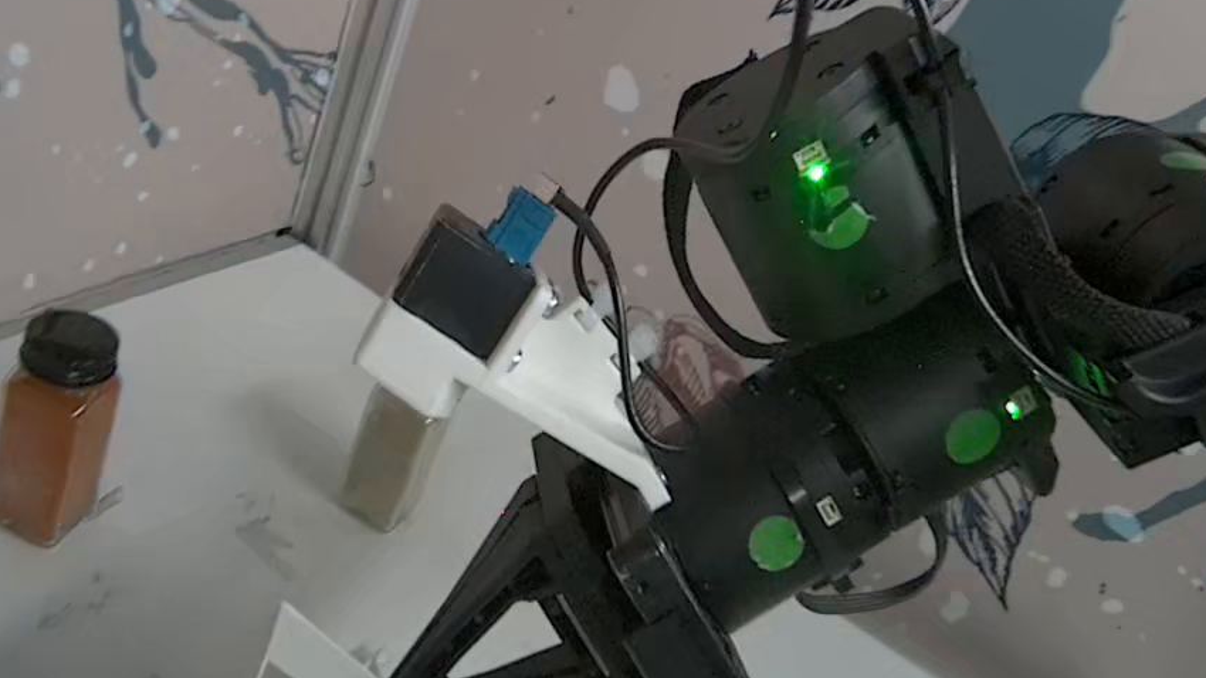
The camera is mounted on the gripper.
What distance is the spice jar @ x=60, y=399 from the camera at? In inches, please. I'd estimate 18 in.
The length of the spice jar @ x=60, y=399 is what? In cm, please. I'd guess 11 cm.
